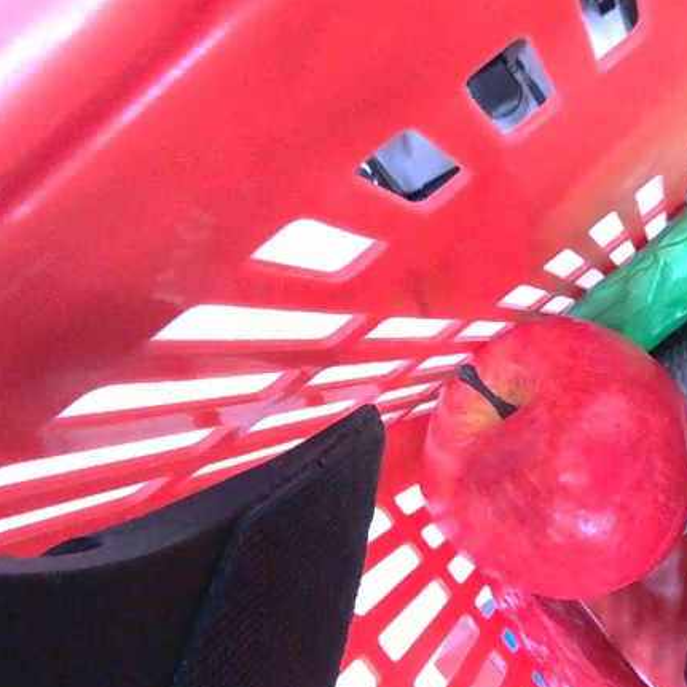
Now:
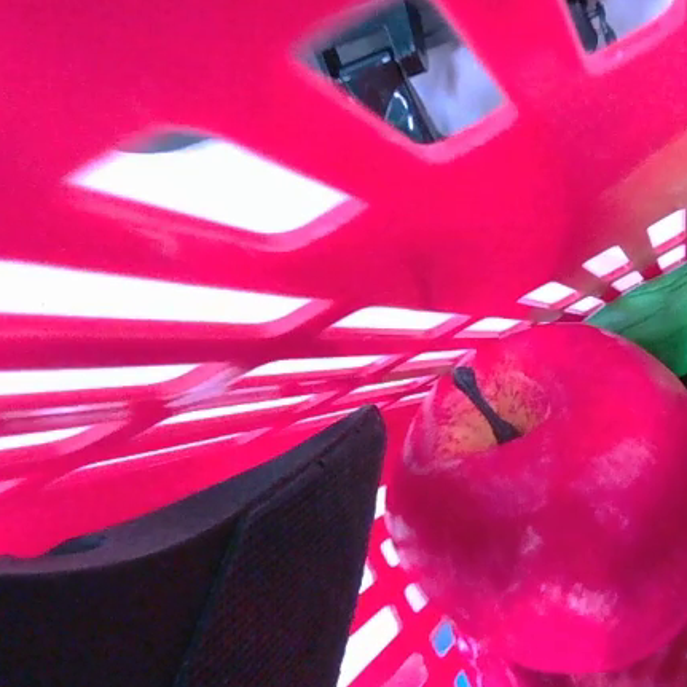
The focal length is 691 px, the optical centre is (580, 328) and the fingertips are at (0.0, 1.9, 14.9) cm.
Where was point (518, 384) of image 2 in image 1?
[512, 373]
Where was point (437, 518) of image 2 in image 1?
[462, 490]
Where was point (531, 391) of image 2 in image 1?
[523, 377]
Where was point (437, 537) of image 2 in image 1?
[463, 507]
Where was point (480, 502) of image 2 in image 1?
[492, 472]
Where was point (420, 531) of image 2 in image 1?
[449, 503]
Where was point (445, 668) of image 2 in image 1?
[492, 626]
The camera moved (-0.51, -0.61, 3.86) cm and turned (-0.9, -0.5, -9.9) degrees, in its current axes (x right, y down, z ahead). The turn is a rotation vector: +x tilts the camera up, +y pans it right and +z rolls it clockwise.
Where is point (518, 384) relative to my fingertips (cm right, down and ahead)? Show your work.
In image 1: (512, 373)
Lens distortion: small
Without the rotation = (512, 373) rotated by (0.9, 0.5, 9.9) degrees = (512, 350)
Disparity in y = 350 - 384 = -34 px
Pixels from centre = 350 - 328 = 22 px
Depth = (focal length * move down - pixels from centre * move ahead) / disparity = (691 * (-0.61) - 22 * 3.86) / (-34) = (-421.51 - 84.92) / (-34) = -506.43 / (-34) = 14.9 cm
Right of the camera = (x - centre x) * depth / focal length = (518 - 580) * 14.9 / 691 = -1.3 cm
Down from the camera = (y - centre y) * depth / focal length = (384 - 328) * 14.9 / 691 = 1.2 cm
Offset = (right, down, depth) - fingertips = (-1.3, 1.2, 14.9) - (0.0, 1.9, 14.9) = (-1.3, -0.7, 0.0) cm
Between the fingers? maybe
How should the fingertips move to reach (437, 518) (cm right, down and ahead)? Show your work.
In image 1: (462, 490)
Lens distortion: small
Without the rotation = (462, 490) rotated by (0.9, 0.5, 9.9) degrees = (444, 456)
Disparity in y = 456 - 518 = -62 px
Pixels from centre = 456 - 328 = 128 px
Depth = (focal length * move down - pixels from centre * move ahead) / disparity = (691 * (-0.61) - 128 * 3.86) / (-62) = (-421.51 - 494.08) / (-62) = -915.59 / (-62) = 14.8 cm
Right of the camera = (x - centre x) * depth / focal length = (437 - 580) * 14.8 / 691 = -3.1 cm
Down from the camera = (y - centre y) * depth / focal length = (518 - 328) * 14.8 / 691 = 4.1 cm
Offset = (right, down, depth) - fingertips = (-3.1, 4.1, 14.8) - (0.0, 1.9, 14.9) = (-3.1, 2.2, -0.1) cm
Between the fingers? maybe
